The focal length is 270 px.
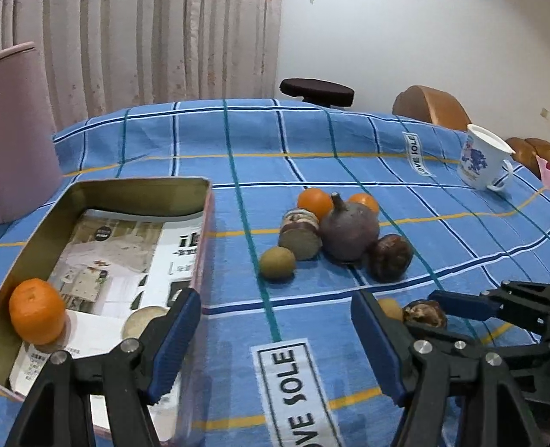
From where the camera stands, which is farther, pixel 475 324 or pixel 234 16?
pixel 234 16

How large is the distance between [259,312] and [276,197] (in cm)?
14.4

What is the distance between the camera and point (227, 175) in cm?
31.7

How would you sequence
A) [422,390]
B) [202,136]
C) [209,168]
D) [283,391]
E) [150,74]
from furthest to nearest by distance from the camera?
[150,74] → [202,136] → [209,168] → [283,391] → [422,390]

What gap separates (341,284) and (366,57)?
262.3 cm

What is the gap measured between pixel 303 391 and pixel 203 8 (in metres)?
1.716

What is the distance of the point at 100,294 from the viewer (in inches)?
6.56

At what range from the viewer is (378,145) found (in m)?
0.396

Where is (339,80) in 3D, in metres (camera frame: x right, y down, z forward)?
(0.628, -1.398, 2.278)

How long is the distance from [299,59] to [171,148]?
242.2 centimetres

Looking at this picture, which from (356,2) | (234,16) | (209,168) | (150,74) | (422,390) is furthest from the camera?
(356,2)

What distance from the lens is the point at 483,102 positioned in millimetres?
1941

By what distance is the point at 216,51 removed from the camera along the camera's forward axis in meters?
1.438

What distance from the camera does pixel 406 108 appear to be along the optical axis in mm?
1561

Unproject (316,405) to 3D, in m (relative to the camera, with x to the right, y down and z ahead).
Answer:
(0.024, 0.105, 0.126)

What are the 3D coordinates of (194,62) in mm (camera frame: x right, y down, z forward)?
(-464, -922, 1272)

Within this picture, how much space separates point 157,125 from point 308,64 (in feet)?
7.895

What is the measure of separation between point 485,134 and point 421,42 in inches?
93.28

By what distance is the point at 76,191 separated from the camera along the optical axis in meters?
0.205

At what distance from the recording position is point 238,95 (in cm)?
192.4

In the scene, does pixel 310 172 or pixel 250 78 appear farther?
pixel 250 78

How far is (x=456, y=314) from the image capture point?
0.160 m

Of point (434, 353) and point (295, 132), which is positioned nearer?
point (434, 353)
